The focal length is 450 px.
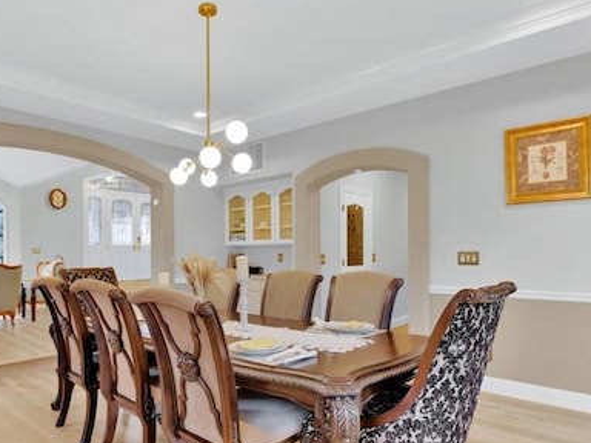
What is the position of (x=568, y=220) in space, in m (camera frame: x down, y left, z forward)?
(0.02, -1.91, 3.42)

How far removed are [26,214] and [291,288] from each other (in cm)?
740

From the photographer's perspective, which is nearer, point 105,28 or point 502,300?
point 502,300

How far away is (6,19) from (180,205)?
118 inches

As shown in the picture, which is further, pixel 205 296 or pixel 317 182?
pixel 317 182

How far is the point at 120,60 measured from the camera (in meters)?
3.36

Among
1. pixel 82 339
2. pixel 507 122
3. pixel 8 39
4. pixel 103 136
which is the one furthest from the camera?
pixel 103 136

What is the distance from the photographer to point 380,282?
272cm

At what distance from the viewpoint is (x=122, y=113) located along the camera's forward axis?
166 inches

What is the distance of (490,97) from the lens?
3790 mm

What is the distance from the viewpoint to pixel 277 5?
276 cm

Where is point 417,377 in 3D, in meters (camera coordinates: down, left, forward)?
(0.51, -0.39, 1.47)

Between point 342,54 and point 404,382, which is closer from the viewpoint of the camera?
point 404,382

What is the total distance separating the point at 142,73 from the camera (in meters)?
3.59

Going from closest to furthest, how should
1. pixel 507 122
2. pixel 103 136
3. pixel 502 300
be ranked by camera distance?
1. pixel 502 300
2. pixel 507 122
3. pixel 103 136

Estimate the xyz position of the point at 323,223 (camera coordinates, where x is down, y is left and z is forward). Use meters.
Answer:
(0.05, -0.33, 5.62)

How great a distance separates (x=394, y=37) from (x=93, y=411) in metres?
3.12

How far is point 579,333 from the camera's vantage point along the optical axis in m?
3.34

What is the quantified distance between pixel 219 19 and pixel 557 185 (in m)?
2.61

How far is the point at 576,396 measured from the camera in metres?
3.29

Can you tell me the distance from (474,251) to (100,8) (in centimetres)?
319

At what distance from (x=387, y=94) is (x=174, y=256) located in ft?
9.78

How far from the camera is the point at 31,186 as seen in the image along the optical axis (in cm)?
837
